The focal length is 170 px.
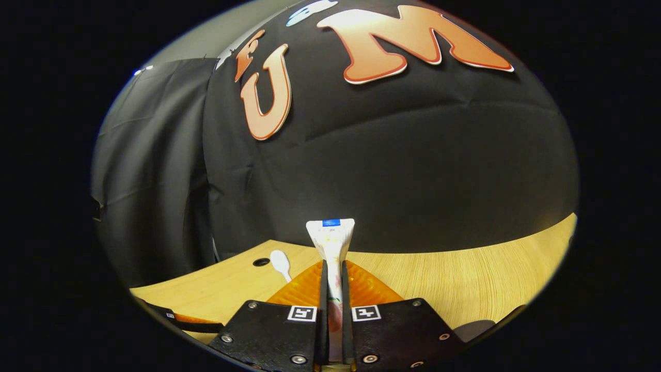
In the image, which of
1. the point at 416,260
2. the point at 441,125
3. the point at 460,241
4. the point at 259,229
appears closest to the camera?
the point at 441,125

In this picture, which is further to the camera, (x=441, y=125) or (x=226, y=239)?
(x=226, y=239)

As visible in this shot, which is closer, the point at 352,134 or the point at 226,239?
the point at 352,134

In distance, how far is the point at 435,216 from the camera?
21.6 centimetres

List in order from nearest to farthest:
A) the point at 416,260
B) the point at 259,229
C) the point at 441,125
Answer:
the point at 441,125, the point at 416,260, the point at 259,229

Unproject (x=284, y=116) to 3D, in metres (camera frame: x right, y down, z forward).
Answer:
(-0.105, -0.184, 0.313)

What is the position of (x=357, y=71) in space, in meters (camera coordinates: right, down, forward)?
(0.039, -0.217, 0.195)

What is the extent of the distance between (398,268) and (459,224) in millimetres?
130

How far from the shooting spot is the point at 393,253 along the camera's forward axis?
11.23 inches

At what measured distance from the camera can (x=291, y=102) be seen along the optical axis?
294mm

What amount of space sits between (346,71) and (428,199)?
0.269 m

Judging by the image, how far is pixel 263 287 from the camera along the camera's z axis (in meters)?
0.242

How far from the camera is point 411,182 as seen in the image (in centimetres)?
22.2

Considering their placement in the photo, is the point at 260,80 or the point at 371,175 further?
the point at 260,80

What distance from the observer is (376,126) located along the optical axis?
0.728 ft

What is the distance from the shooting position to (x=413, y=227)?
0.796ft

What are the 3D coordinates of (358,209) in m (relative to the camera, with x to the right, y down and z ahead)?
(0.046, 0.037, 0.291)

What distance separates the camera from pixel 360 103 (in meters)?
0.220

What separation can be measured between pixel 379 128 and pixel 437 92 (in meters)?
0.112

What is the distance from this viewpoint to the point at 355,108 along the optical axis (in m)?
0.228

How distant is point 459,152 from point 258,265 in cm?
47.3

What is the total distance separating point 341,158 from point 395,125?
4.41 inches

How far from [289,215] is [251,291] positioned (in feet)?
0.782
